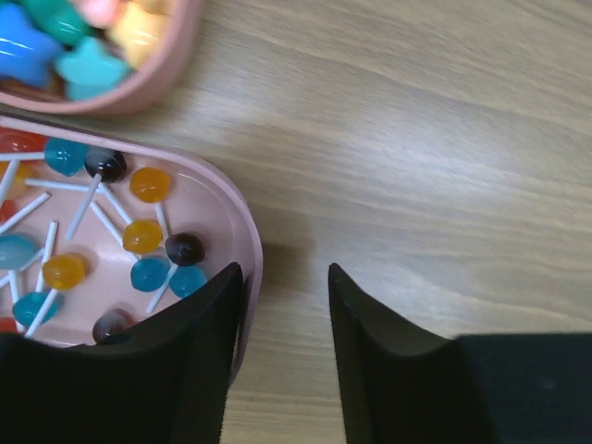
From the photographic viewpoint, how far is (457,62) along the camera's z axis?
16.1 cm

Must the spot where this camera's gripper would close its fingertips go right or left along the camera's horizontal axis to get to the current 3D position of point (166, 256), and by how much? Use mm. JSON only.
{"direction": "left", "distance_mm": 49}

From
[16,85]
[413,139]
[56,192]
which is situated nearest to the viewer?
[16,85]

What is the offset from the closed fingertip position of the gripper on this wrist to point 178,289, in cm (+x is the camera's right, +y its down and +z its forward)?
(-4.4, 0.8, 0.4)

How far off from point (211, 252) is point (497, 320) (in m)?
0.155

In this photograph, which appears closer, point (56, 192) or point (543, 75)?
point (56, 192)

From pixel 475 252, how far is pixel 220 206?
12.8 cm

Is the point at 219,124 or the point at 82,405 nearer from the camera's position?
the point at 82,405

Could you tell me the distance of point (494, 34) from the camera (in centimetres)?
16.1

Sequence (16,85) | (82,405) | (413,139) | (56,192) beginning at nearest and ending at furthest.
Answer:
(82,405), (16,85), (56,192), (413,139)

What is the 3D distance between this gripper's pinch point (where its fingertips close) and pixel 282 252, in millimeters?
20

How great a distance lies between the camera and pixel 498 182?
177mm

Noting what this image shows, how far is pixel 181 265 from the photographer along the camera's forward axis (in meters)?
0.151

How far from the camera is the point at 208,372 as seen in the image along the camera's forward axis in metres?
0.090

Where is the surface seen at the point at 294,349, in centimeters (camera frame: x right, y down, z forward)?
(-0.2, 6.1, 17.9)

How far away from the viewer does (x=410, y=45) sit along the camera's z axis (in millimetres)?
157

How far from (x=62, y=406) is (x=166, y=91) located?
130 millimetres

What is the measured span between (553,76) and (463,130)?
0.051 meters

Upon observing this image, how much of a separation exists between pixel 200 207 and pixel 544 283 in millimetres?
183

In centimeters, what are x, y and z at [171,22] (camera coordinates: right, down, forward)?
(-3.7, -5.9, 10.4)

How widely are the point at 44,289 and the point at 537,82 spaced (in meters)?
0.239

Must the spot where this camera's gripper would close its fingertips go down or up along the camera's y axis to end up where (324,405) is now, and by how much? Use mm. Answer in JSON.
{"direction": "down", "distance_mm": 75}

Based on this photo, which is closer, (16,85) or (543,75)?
(16,85)

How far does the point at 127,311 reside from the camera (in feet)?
0.509

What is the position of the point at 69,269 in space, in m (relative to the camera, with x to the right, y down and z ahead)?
(-0.091, 0.017, 0.143)

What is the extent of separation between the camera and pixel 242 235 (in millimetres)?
154

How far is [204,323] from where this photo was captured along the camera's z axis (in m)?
0.088
